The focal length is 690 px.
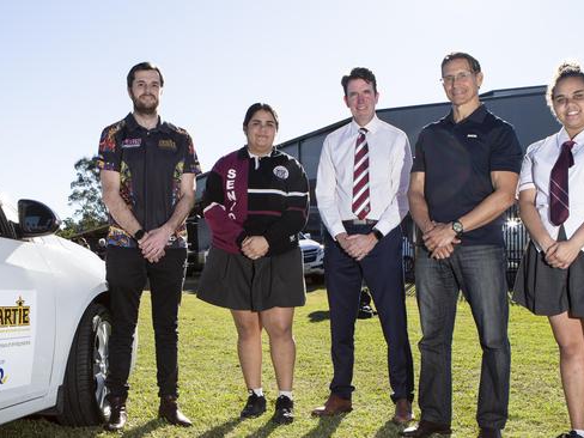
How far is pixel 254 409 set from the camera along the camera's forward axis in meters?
4.30

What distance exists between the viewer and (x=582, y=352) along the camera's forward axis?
3326 millimetres

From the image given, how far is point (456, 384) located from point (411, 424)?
1.26 meters

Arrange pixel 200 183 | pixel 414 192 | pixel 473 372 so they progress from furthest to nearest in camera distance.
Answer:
pixel 200 183
pixel 473 372
pixel 414 192

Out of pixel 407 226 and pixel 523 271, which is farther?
pixel 407 226

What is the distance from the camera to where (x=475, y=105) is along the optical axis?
3.78 m

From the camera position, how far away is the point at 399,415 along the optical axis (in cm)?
414

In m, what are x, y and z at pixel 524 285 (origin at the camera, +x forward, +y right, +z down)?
(3.47, 1.17, 0.33)

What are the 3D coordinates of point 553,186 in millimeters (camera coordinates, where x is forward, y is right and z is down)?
(3317, 1252, -158)

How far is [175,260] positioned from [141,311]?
7.86 meters

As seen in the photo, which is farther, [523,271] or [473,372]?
[473,372]

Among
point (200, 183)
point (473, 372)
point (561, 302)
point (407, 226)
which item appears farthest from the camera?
point (200, 183)

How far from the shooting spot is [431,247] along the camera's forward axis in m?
3.70

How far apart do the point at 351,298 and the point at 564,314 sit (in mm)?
1391

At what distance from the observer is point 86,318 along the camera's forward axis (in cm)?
382

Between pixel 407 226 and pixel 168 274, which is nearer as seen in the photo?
pixel 168 274

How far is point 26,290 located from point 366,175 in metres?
2.12

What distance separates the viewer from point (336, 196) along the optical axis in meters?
4.45

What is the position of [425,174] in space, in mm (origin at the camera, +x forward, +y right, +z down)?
(3871, 747, -251)

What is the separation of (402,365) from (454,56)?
72.3 inches

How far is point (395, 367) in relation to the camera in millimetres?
4204

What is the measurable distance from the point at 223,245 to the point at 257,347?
680mm

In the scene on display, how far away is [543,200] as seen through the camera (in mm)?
3399
